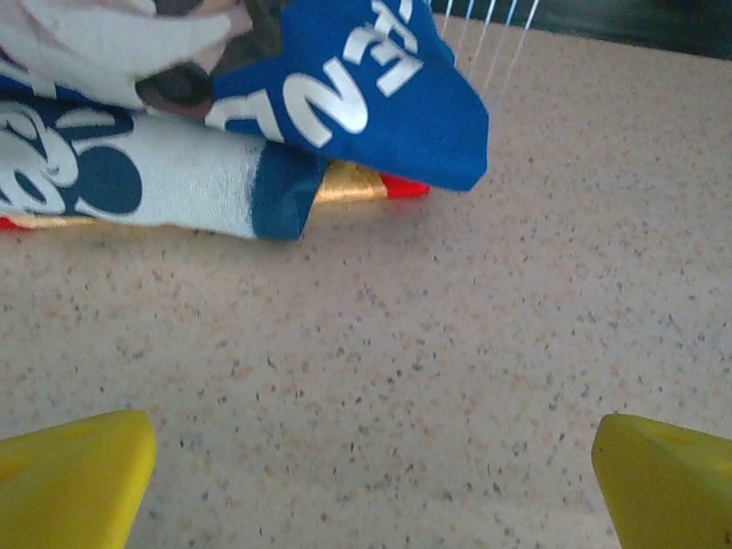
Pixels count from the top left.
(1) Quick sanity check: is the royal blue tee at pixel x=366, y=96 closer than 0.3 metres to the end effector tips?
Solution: Yes.
